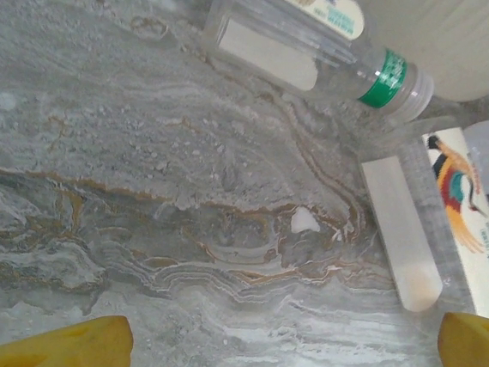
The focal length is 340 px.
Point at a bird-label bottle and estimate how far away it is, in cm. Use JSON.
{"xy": [313, 47], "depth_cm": 20.3}
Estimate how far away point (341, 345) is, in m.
0.216
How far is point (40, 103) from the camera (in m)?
0.178
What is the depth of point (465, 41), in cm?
25.2
